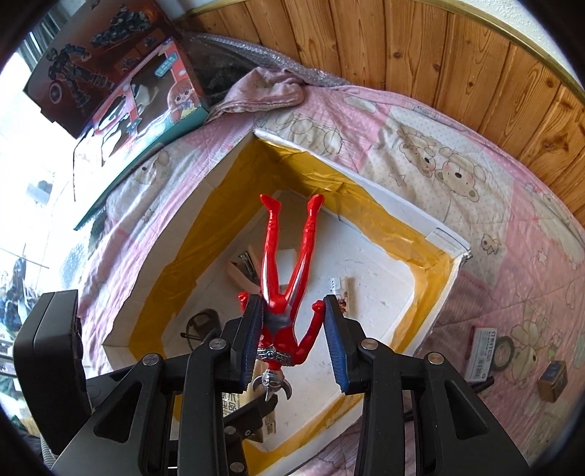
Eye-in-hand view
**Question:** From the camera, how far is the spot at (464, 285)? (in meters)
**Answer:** I'd say 0.214 m.

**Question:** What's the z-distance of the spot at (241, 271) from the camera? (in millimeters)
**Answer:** About 267 mm from the camera.

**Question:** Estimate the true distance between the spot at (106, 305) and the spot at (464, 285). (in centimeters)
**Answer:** Just about 62.1 cm.

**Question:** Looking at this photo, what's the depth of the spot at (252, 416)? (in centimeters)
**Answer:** The depth is 11.0 cm.

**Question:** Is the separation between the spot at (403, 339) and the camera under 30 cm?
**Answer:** Yes.

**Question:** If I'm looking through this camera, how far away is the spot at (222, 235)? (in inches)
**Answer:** I'd say 10.5 in.

